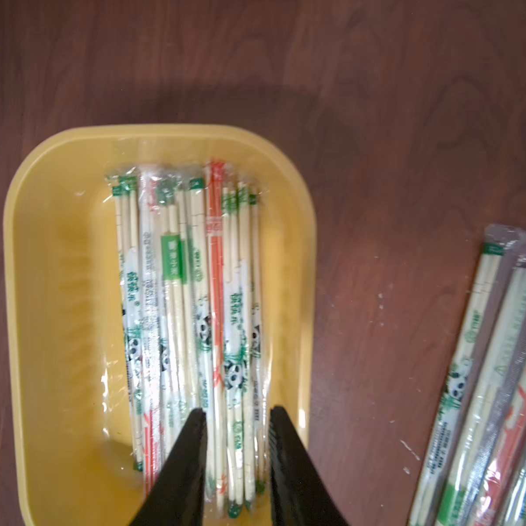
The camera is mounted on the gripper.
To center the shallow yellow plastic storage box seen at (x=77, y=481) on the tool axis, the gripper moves 11.5 centimetres left and 12.9 centimetres down.
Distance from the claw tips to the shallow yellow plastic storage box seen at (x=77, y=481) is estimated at 18.1 centimetres.
